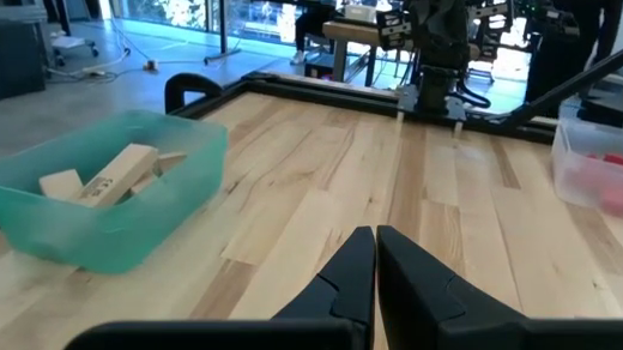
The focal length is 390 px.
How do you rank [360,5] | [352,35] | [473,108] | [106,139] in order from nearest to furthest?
[106,139] < [473,108] < [352,35] < [360,5]

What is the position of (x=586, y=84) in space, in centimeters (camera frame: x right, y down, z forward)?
(46.4, -15.3, 62.0)

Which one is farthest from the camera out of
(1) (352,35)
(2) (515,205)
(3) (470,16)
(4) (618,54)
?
(1) (352,35)

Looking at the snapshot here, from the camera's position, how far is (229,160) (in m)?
0.515

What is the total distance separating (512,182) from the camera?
1.706 feet

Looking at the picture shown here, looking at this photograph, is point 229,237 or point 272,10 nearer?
point 229,237

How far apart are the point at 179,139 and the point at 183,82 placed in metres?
0.275

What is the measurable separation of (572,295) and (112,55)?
468.0cm

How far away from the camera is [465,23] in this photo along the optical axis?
510mm

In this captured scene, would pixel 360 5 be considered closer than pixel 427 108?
No

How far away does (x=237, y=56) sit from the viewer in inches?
181.35

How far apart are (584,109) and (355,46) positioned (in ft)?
4.501

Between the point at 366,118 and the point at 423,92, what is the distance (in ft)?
0.380

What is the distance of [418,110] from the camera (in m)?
0.712

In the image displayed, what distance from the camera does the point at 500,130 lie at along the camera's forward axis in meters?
0.690

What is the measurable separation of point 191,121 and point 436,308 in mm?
416

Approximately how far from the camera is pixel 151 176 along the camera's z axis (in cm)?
39.3

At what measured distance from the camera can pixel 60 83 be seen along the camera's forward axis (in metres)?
3.547

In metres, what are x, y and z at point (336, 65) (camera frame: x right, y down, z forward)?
(0.137, -0.601, 2.127)

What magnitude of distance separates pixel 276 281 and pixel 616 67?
25.52 inches

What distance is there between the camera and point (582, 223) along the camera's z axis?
0.439 meters

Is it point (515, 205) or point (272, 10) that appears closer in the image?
point (515, 205)

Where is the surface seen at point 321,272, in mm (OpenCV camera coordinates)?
(2, 19, 77)
